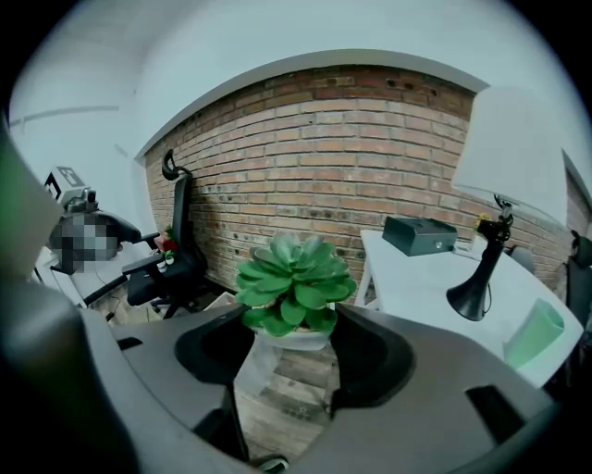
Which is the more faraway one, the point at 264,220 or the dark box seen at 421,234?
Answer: The point at 264,220
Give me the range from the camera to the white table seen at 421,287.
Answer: Around 22.3cm
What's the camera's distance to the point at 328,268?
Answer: Around 7.7cm
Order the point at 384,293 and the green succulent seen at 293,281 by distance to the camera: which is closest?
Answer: The green succulent seen at 293,281
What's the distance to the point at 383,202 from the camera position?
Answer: Around 51.6cm
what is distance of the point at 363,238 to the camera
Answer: Around 48.1cm
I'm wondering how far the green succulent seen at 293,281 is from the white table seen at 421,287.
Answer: Around 31.3cm
